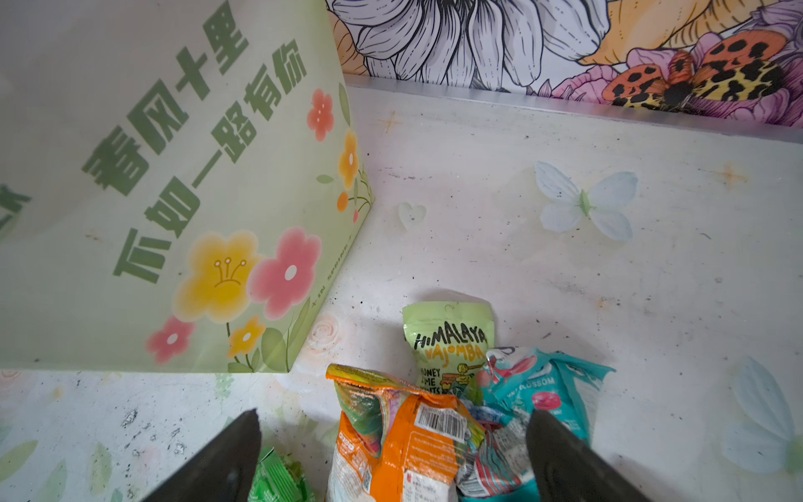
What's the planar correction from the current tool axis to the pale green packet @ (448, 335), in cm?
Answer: 5.1 centimeters to the right and 7.9 centimeters down
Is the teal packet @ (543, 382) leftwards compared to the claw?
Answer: No
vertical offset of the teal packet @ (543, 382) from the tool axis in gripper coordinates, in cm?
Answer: 7.3 centimeters down
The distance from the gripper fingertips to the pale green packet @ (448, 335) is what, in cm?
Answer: 16.7 centimeters
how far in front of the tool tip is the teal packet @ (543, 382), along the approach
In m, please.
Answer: 0.083 meters
